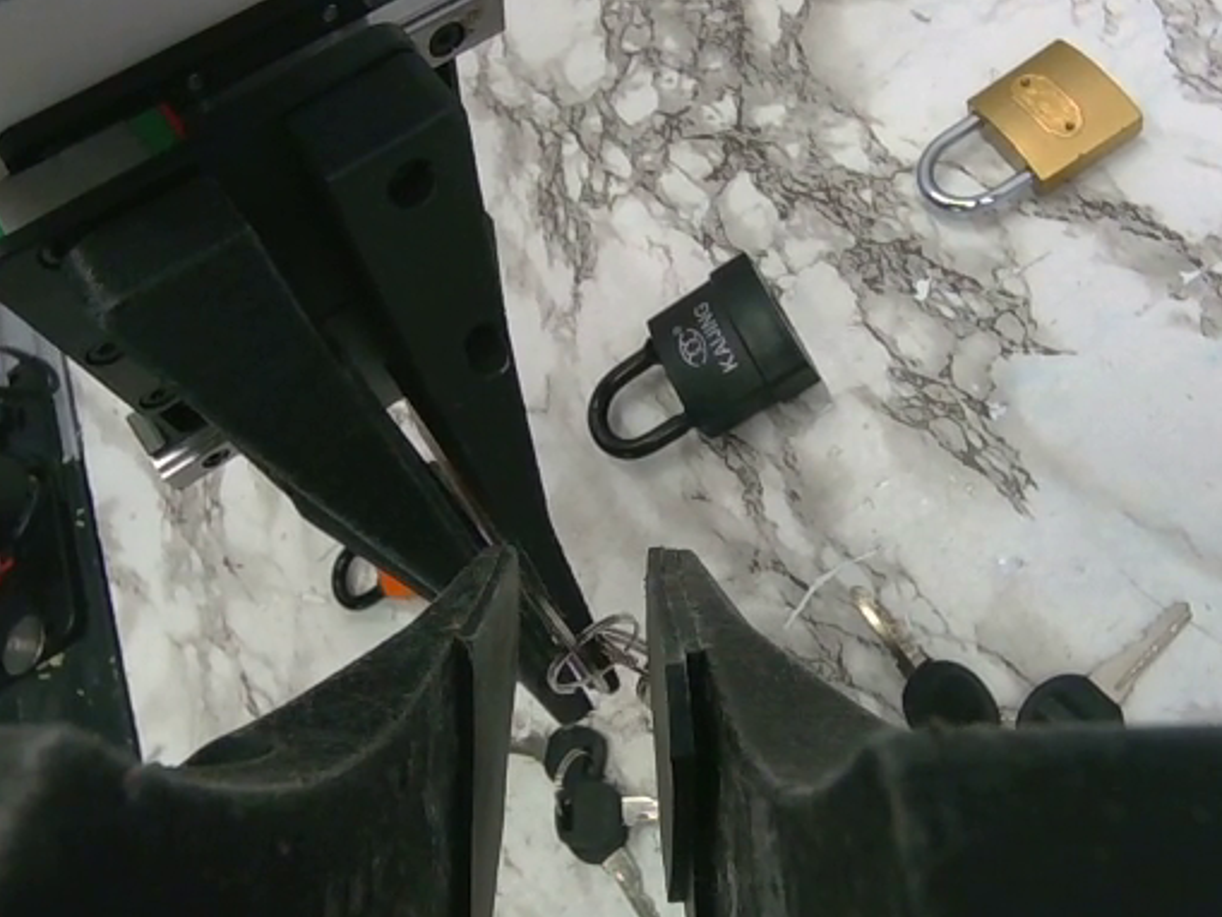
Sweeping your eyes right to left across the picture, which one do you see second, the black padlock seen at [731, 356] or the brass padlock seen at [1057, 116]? the black padlock
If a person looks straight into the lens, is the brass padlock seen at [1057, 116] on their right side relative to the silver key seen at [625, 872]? no
